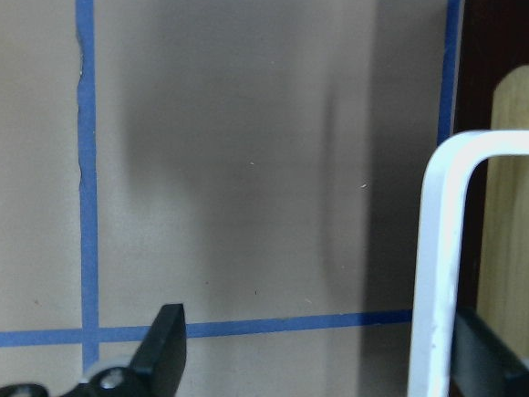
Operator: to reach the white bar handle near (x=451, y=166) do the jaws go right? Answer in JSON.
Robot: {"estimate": true}
